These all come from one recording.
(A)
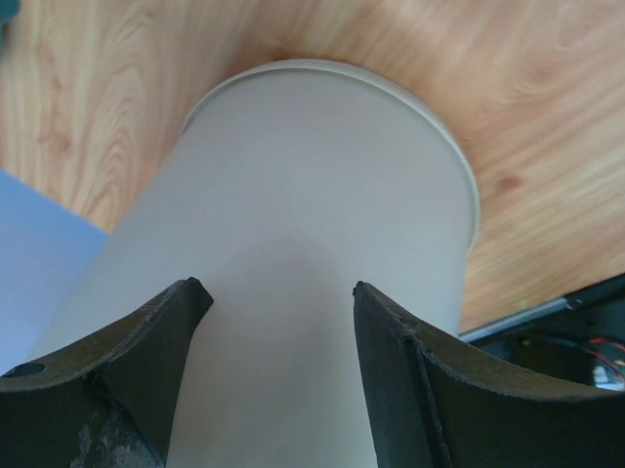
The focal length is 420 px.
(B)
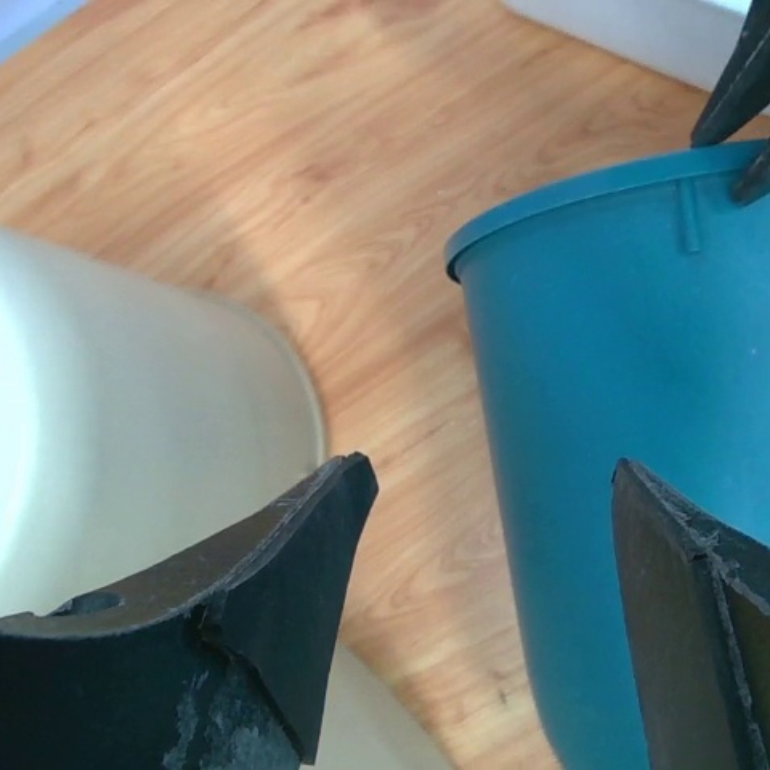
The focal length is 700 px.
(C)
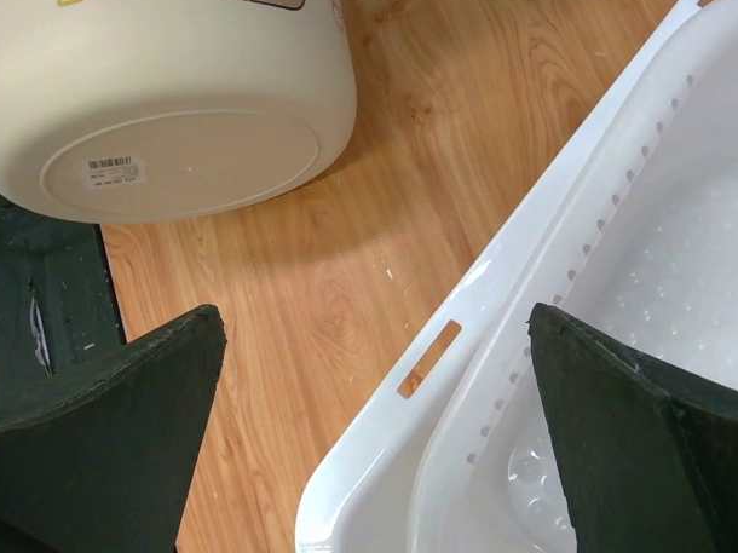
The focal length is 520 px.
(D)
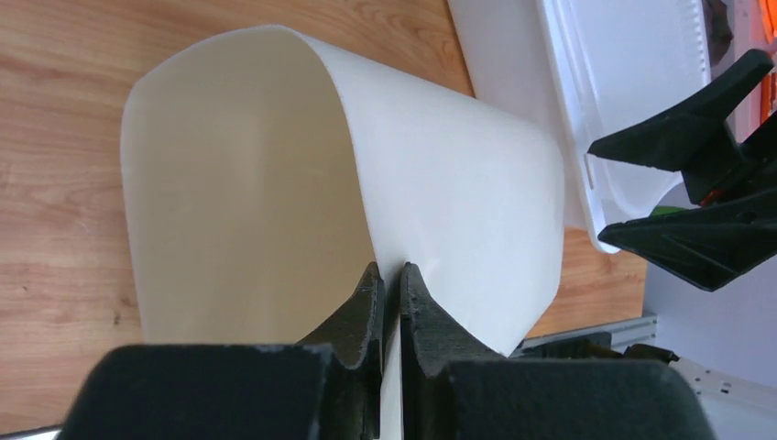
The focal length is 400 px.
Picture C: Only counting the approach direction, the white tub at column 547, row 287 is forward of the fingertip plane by 4.3 cm.
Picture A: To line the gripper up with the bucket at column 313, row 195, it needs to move 1.8 cm to the right.
